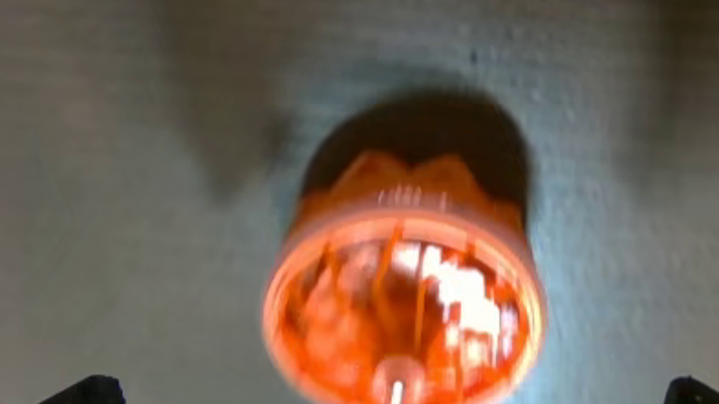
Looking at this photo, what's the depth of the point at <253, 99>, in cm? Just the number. 11.3
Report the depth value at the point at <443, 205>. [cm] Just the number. 9.7
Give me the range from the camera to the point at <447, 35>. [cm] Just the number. 10.2
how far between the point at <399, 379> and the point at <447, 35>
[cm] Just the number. 6.1
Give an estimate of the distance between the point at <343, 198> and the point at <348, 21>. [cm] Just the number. 3.1
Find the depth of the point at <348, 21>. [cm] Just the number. 10.3
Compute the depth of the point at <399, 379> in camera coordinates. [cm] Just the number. 10.6
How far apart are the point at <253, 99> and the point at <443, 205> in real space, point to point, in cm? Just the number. 4.2
